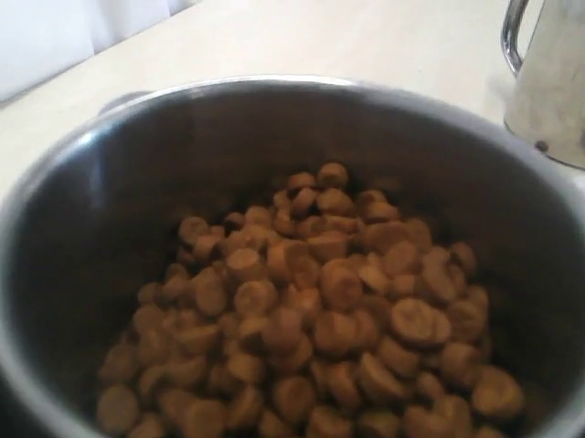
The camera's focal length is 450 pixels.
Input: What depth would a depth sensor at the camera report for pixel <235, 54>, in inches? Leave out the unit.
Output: 12.8
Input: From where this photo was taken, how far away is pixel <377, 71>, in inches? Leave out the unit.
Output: 11.9
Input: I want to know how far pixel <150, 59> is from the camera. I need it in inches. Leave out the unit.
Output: 12.5
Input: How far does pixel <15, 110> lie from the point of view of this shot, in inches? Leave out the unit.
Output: 10.0
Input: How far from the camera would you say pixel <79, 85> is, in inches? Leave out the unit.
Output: 11.1
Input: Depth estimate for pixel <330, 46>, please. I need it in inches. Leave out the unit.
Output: 13.4
